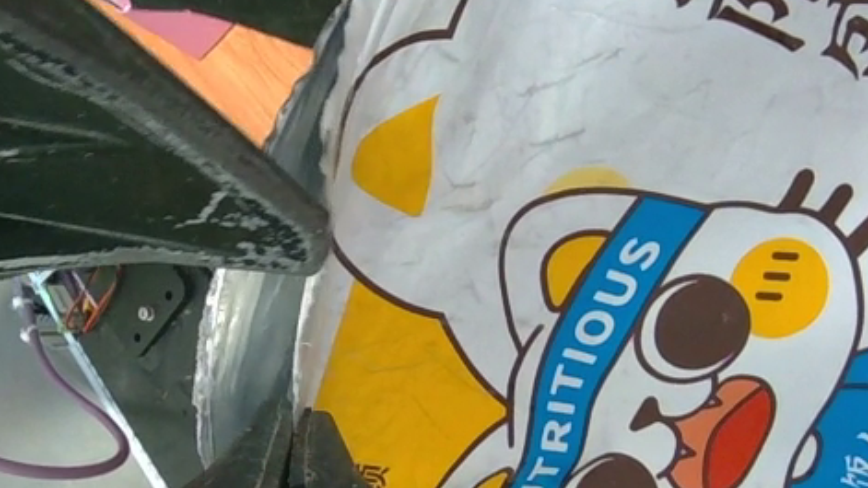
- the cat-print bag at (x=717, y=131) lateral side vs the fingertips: right
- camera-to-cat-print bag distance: 16.4 cm
